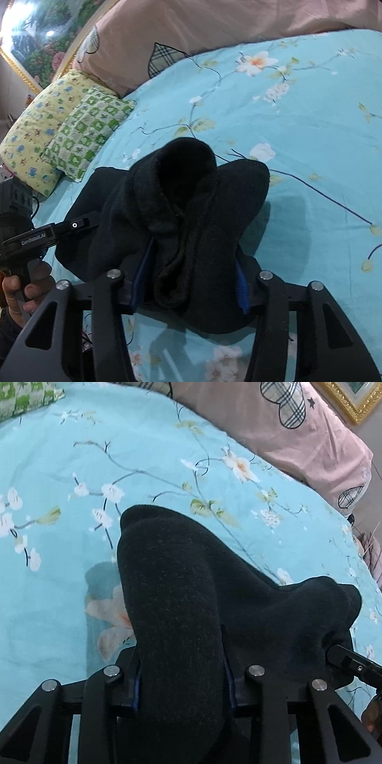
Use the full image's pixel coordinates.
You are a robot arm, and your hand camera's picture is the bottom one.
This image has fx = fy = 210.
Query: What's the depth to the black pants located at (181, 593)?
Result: 0.098 m
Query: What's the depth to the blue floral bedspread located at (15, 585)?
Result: 0.115 m
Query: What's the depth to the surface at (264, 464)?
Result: 0.525 m
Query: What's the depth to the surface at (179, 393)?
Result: 0.376 m
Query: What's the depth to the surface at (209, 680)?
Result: 0.077 m
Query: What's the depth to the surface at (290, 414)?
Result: 0.453 m
